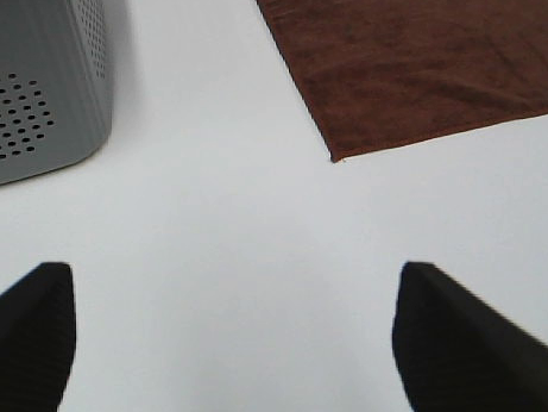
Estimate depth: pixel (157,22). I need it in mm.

I'd say 581 millimeters.

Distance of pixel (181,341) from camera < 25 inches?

Yes.

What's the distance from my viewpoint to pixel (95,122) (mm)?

Looks like 455 millimeters.

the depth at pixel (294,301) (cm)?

It's 40.3 centimeters away.

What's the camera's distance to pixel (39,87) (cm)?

39.2 centimeters, roughly.

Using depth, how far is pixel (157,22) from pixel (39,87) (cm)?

My estimate is 22.1 centimeters.

